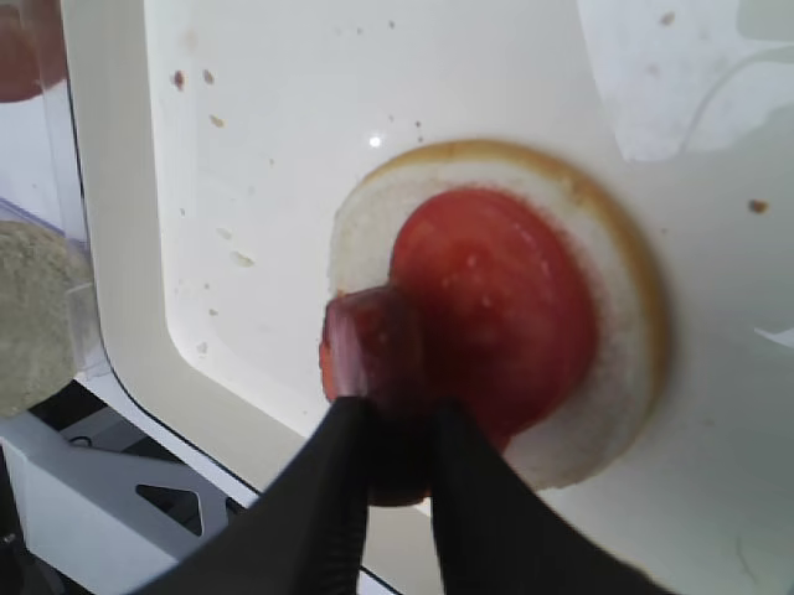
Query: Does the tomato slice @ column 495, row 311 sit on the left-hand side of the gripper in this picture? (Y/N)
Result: N
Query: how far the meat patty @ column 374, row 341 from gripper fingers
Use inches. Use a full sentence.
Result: Measured at the fingertips, my distance to the meat patty @ column 374, row 341 is 0.9 inches.
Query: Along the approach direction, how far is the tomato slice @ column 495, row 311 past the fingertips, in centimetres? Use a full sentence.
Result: The forward distance from the fingertips along the gripper's pointing direction to the tomato slice @ column 495, row 311 is 2.3 centimetres.
